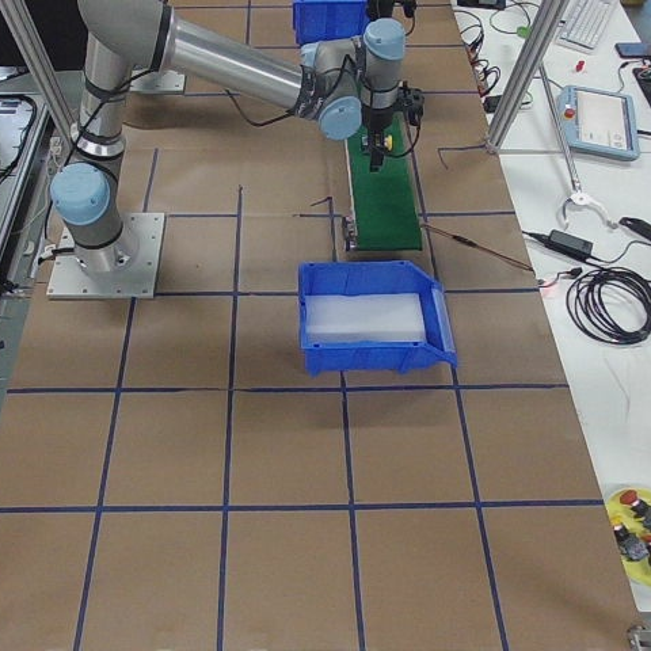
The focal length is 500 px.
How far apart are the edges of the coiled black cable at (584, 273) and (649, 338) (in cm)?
21.1
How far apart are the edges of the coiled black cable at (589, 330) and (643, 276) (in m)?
0.22
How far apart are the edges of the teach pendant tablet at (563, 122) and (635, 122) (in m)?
0.22
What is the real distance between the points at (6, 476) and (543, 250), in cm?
136.9
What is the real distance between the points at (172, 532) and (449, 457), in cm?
54.9
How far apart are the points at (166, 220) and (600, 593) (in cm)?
119.7
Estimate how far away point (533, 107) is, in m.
1.61
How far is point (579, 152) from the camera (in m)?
1.49
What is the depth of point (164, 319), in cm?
115.0
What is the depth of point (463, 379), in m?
1.07
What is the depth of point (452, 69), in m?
1.59
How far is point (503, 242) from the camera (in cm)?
125.1
